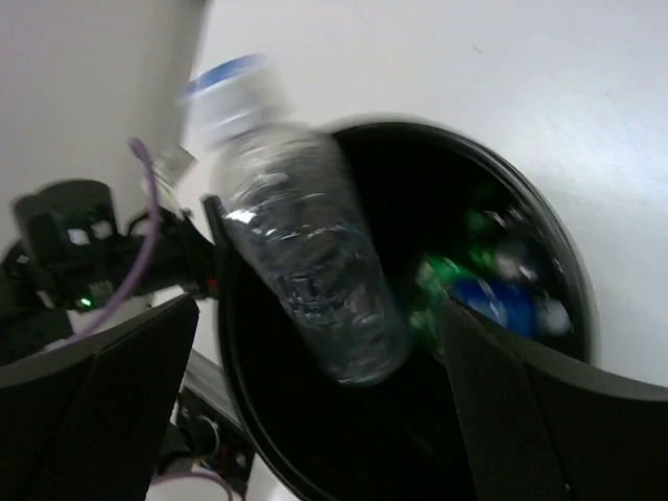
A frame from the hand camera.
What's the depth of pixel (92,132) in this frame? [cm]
69.9 cm
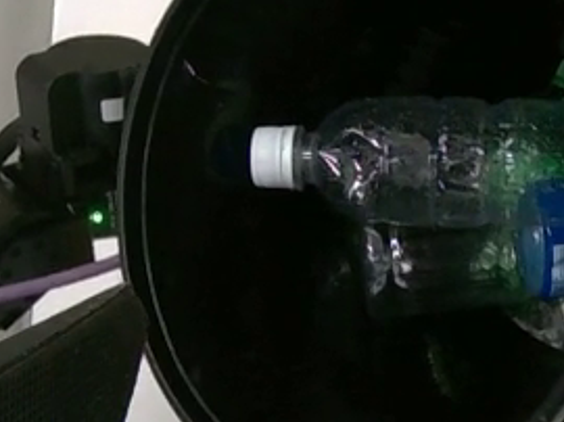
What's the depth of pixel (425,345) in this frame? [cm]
40.9 cm
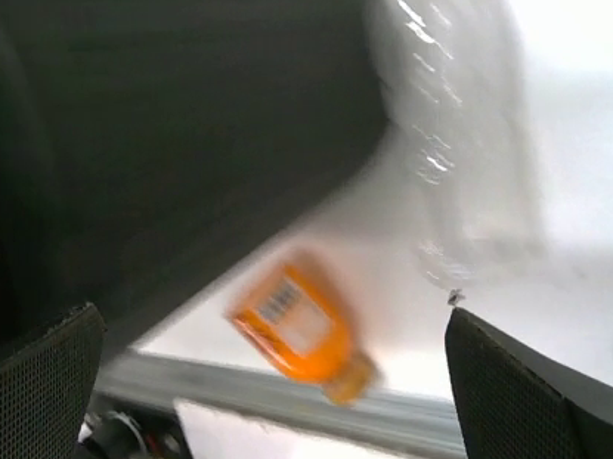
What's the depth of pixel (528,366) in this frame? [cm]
10.1 cm
